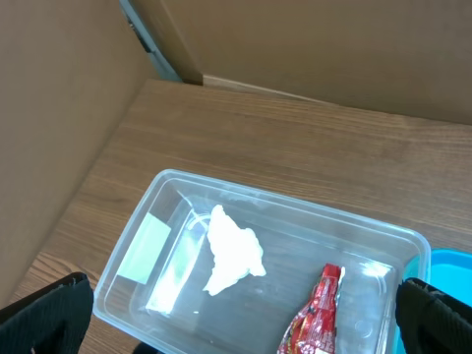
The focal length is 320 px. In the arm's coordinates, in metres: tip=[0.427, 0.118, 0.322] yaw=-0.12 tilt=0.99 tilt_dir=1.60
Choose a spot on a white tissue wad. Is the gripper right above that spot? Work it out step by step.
White tissue wad: pixel (235, 246)
Going straight down, the gripper lands at: (300, 340)
Error right in the picture ~ -0.072 m
Error up in the picture ~ 0.103 m
Picture right, in the arm's axes = (cos(yaw), sin(yaw)) = (cos(-0.12), sin(-0.12)) = (0.993, -0.120)
Picture up, in the arm's axes = (-sin(yaw), cos(yaw)) = (0.120, 0.993)
Move = error right * picture right + error up * picture up = -0.072 * (0.993, -0.120) + 0.103 * (0.120, 0.993) = (-0.059, 0.111) m
Target = tip + move = (0.427, 0.118) + (-0.059, 0.111) = (0.368, 0.229) m
Length of the move = sqrt((-0.059)**2 + 0.111**2) = 0.126 m
Lined up (within 0.02 m)? 0.126 >= 0.02, so no
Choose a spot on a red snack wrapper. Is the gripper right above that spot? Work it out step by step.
Red snack wrapper: pixel (311, 330)
Going straight down, the gripper lands at: (300, 340)
Error right in the picture ~ 0.012 m
Error up in the picture ~ 0.009 m
Picture right, in the arm's axes = (cos(yaw), sin(yaw)) = (cos(-0.12), sin(-0.12)) = (0.993, -0.120)
Picture up, in the arm's axes = (-sin(yaw), cos(yaw)) = (0.120, 0.993)
Move = error right * picture right + error up * picture up = 0.012 * (0.993, -0.120) + 0.009 * (0.120, 0.993) = (0.013, 0.007) m
Target = tip + move = (0.427, 0.118) + (0.013, 0.007) = (0.440, 0.125) m
Length of the move = sqrt(0.013**2 + 0.007**2) = 0.015 m
Lined up (within 0.02 m)? 0.015 < 0.02, so yes
